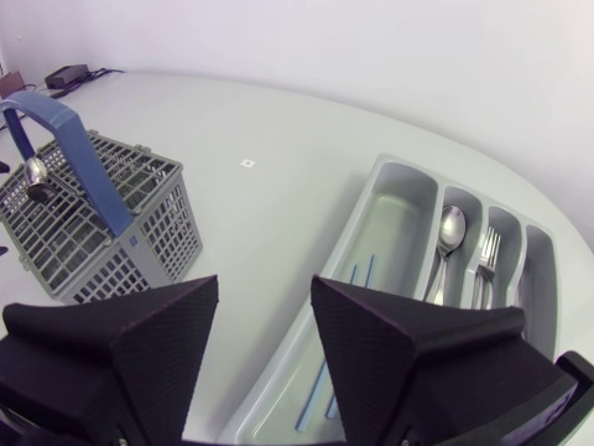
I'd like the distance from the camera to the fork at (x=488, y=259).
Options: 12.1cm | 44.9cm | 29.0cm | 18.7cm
29.0cm
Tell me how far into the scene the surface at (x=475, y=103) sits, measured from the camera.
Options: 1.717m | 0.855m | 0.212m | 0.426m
0.426m
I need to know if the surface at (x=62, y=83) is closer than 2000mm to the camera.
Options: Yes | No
Yes
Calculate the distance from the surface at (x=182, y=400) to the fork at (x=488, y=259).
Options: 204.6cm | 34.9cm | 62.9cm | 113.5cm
34.9cm
